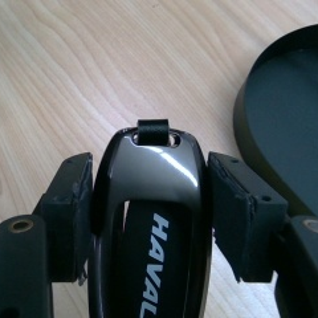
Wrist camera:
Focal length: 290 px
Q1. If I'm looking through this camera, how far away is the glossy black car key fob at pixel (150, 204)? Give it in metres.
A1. 0.087

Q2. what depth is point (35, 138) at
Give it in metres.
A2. 0.227

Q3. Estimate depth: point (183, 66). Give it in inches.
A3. 10.1

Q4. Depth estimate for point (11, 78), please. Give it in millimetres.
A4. 244

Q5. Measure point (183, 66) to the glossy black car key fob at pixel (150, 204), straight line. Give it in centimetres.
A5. 19.5

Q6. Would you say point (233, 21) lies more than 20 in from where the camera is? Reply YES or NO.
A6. NO.

